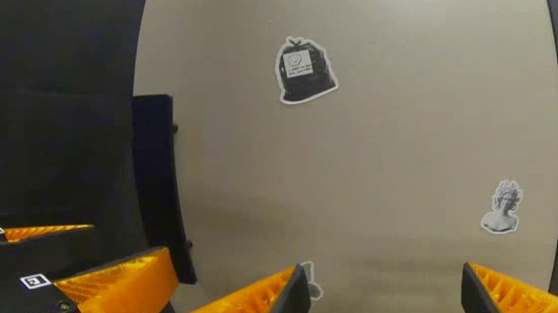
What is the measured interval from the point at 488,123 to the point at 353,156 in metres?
0.11

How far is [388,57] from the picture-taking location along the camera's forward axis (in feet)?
0.71

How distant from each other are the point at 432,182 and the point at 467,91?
0.278ft

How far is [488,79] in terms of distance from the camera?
0.20 metres

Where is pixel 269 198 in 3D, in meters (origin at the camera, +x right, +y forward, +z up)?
(-0.008, 0.233, -0.034)

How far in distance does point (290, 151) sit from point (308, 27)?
103mm

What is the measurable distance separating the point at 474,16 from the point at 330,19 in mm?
119

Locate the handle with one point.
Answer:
(158,188)

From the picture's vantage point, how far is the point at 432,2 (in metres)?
0.21

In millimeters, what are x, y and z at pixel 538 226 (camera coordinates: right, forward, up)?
(213, 205, -77)

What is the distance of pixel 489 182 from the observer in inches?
8.32

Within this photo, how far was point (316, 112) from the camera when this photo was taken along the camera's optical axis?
0.739 feet

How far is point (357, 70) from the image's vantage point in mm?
219

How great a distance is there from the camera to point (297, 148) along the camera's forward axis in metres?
0.23

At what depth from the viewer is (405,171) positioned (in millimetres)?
221

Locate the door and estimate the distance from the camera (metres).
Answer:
(361,158), 0.224 metres
